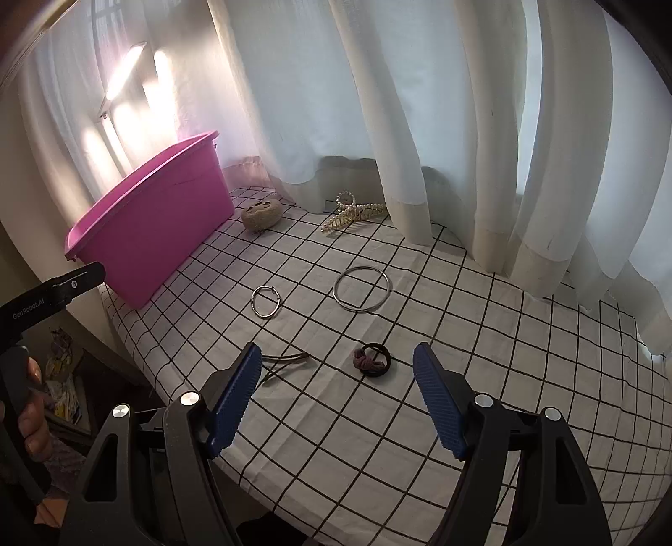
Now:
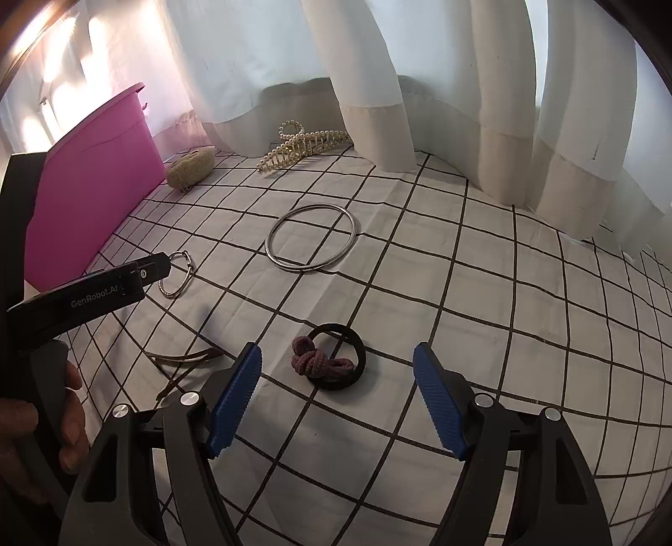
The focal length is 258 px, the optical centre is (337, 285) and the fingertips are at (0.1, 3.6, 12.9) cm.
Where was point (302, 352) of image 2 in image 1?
[359, 356]
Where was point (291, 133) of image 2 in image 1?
[346, 203]
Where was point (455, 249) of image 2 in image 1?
[447, 304]
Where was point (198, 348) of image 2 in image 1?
[291, 353]
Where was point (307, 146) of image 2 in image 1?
[357, 213]
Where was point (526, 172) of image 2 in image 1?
[504, 253]
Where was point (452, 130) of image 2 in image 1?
[459, 216]
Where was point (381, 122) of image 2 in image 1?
[411, 213]
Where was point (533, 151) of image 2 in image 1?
[510, 237]
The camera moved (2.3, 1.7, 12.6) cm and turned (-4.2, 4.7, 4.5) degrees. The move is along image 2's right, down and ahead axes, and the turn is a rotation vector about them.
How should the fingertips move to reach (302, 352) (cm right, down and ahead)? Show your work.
In image 1: (359, 356)
Lens distortion: small
Without the rotation = (359, 356) rotated by (4.2, -4.7, -4.5) degrees = (342, 335)
Shift in x = 342 - 302 = 40 px
Pixels from centre = 342 - 337 = 5 px
Depth = (focal length * move right - pixels from centre * move ahead) / shift = (258 * 2.3 - 5 * 12.6) / 40 = (593.4 - 63) / 40 = 530.4 / 40 = 13.3 cm
Right of the camera = (x - centre x) * depth / focal length = (302 - 337) * 13.3 / 258 = -1.8 cm
Down from the camera = (y - centre y) * depth / focal length = (352 - 285) * 13.3 / 258 = 3.5 cm
From the fingertips = (right, down, depth) - fingertips = (-1.8, 3.5, 13.3) - (0.1, 3.6, 12.9) = (-1.9, -0.1, 0.4) cm
Between the fingers? yes
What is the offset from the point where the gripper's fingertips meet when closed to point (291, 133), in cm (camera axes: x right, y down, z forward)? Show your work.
In image 1: (346, 203)
Lens distortion: too large to triangulate
Depth by eye ~ 27.0 cm
Right of the camera ~ -5.6 cm
Down from the camera ~ -18.5 cm
From the fingertips = (right, down, depth) - fingertips = (-5.6, -18.5, 27.0) - (0.1, 3.6, 12.9) = (-5.7, -22.1, 14.1) cm
Between the fingers? no
